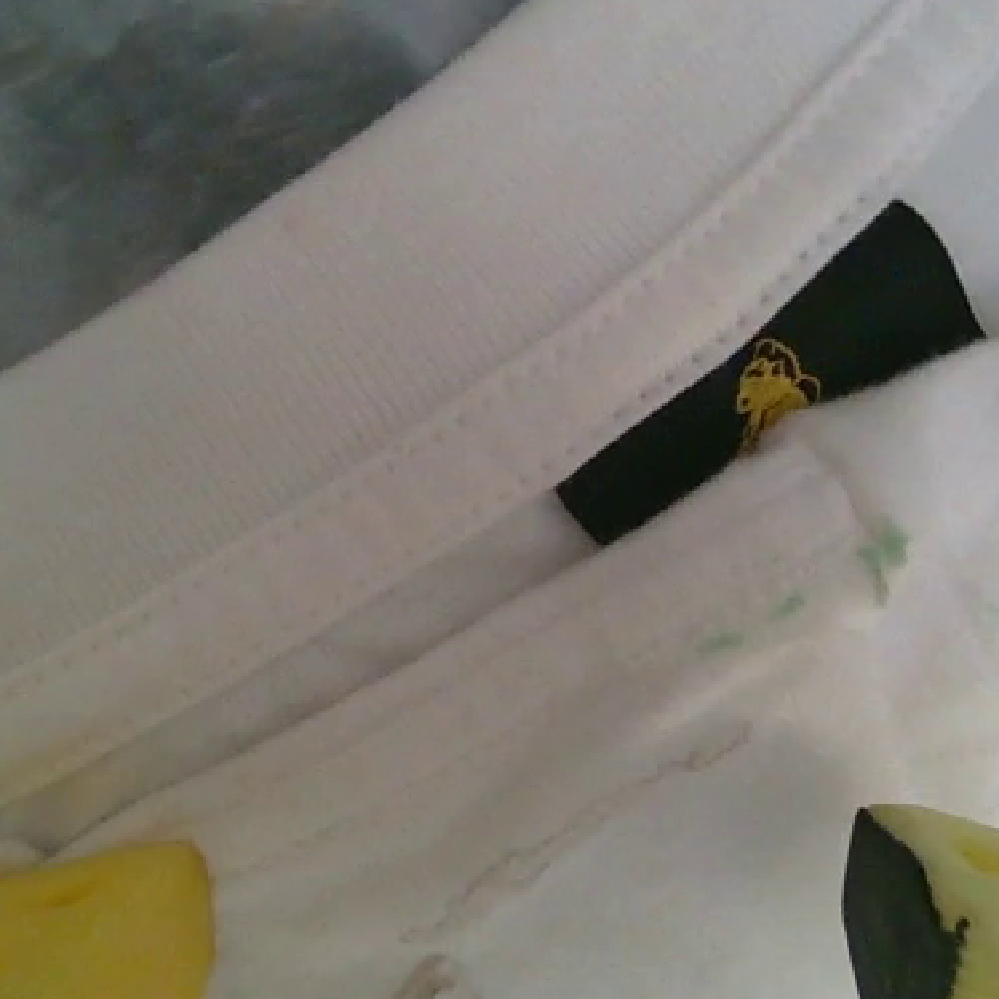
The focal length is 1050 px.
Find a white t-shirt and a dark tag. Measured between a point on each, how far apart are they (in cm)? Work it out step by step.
White t-shirt: pixel (236, 580), depth ≈ 8.9 cm
Dark tag: pixel (882, 311), depth ≈ 10.2 cm
Gap in the image plane ≈ 6.4 cm
Depth gap = 10.2 − 8.9 = 1.3 cm
Total distance = √(gap in the image plane² + depth gap²) = √(6.4² + 1.3²) = 6.5 cm
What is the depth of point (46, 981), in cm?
6.6
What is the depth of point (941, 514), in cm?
10.9
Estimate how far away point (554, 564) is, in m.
0.100
